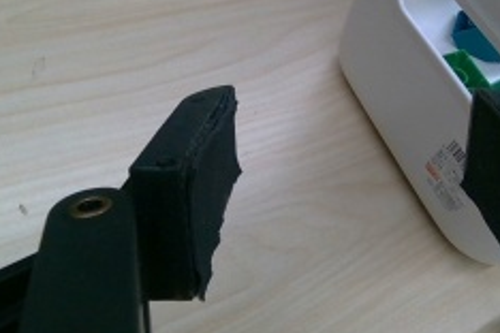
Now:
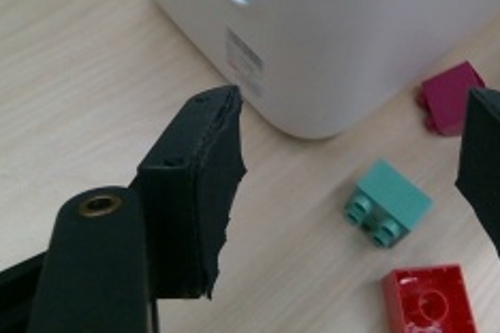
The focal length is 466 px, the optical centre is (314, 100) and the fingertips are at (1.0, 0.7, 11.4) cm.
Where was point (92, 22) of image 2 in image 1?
[280, 78]
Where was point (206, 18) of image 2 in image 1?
[422, 120]
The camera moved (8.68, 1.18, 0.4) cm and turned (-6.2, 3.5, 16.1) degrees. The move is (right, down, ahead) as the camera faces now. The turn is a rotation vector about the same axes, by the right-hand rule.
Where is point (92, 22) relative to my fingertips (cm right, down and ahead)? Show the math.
Same point in image 1: (280, 78)
Lens distortion: small
With the camera's turn undone = (280, 78) rotated by (6.2, -3.5, -16.1) degrees = (239, 42)
Disparity in x = 239 - 92 = 147 px
Pixels from centre = 239 - 314 = -75 px
Depth = (focal length * move right - pixels from centre * move ahead) / disparity = (466 * 8.68 - (-75) * 0.4) / 147 = (4044.88 - (-30)) / 147 = 4074.88 / 147 = 27.7 cm
Right of the camera = (x - centre x) * depth / focal length = (92 - 314) * 27.7 / 466 = -13.2 cm
Down from the camera = (y - centre y) * depth / focal length = (22 - 100) * 27.7 / 466 = -4.6 cm
From the fingertips = (right, down, depth) - fingertips = (-13.2, -4.6, 27.7) - (1.0, 0.7, 11.4) = (-14.2, -5.3, 16.3) cm
Between the fingers? no
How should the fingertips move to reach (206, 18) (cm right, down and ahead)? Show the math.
Same point in image 1: (422, 120)
Lens distortion: small
With the camera's turn undone = (422, 120) rotated by (6.2, -3.5, -16.1) degrees = (387, 44)
Disparity in x = 387 - 206 = 181 px
Pixels from centre = 387 - 314 = 73 px
Depth = (focal length * move right - pixels from centre * move ahead) / disparity = (466 * 8.68 - 73 * 0.4) / 181 = (4044.88 - 29.2) / 181 = 4015.68 / 181 = 22.2 cm
Right of the camera = (x - centre x) * depth / focal length = (206 - 314) * 22.2 / 466 = -5.1 cm
Down from the camera = (y - centre y) * depth / focal length = (18 - 100) * 22.2 / 466 = -3.9 cm
From the fingertips = (right, down, depth) - fingertips = (-5.1, -3.9, 22.2) - (1.0, 0.7, 11.4) = (-6.1, -4.6, 10.8) cm
Between the fingers? no
